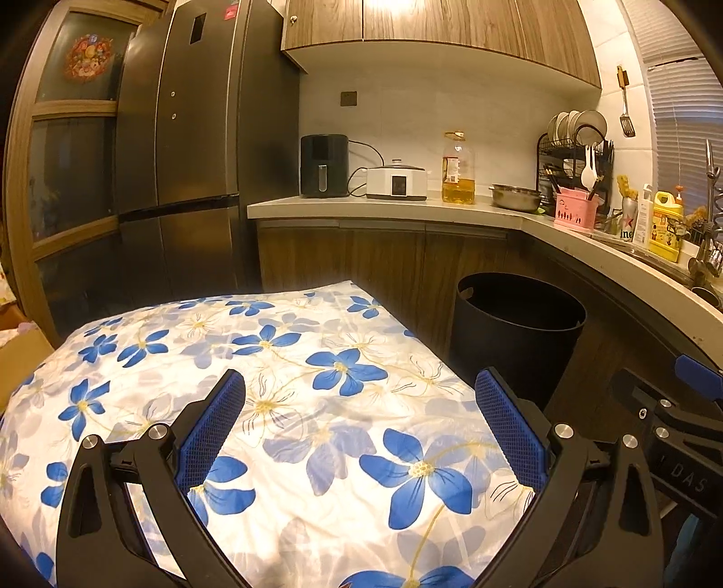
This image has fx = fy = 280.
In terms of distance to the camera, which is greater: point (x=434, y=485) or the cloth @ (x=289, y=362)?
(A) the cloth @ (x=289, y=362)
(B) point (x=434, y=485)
A
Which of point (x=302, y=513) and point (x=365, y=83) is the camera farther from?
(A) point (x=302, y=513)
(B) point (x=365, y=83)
B
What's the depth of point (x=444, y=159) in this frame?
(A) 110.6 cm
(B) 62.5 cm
A
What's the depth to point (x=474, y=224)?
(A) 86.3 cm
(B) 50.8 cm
A
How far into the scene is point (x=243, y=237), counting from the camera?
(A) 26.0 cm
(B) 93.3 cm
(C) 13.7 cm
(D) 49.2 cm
B
